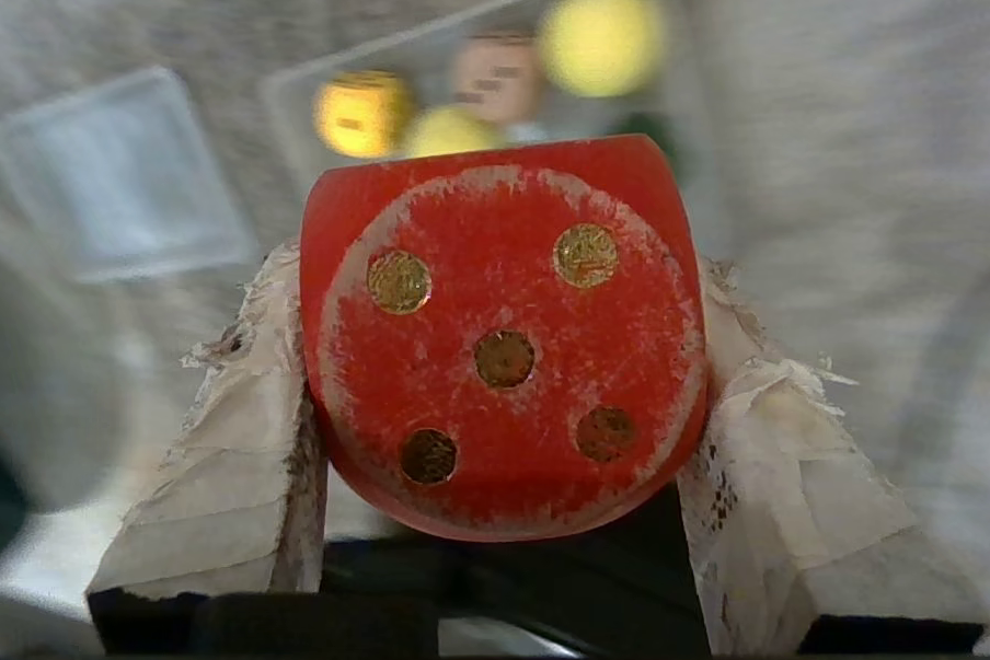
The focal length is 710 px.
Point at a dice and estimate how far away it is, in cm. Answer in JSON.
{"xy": [366, 99], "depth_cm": 50.8}
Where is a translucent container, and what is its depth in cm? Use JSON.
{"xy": [414, 53], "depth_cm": 51.4}
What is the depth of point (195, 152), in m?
0.644
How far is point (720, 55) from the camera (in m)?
0.433
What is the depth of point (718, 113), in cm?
44.7
